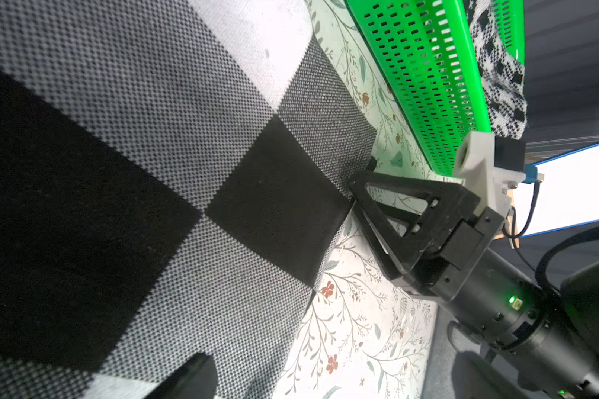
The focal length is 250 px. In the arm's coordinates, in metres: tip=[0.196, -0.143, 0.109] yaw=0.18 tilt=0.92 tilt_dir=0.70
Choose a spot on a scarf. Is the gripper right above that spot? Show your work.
Scarf: pixel (167, 173)
Where the gripper would land: (237, 311)
Error right in the picture ≈ -0.030 m
Error up in the picture ≈ 0.070 m
Picture right, in the arm's axes = (cos(yaw), sin(yaw)) = (cos(0.18), sin(0.18)) = (0.984, 0.179)
Picture up, in the arm's axes = (-sin(yaw), cos(yaw)) = (-0.179, 0.984)
Move = error right · picture right + error up · picture up = -0.030 · (0.984, 0.179) + 0.070 · (-0.179, 0.984) = (-0.042, 0.064) m
New position = tip + move = (0.196, -0.143) + (-0.042, 0.064) = (0.154, -0.079) m
Distance to move = √((-0.042)² + 0.064²) = 0.077 m
Lined up (within 0.02 m)? 0.077 ≥ 0.02, so no
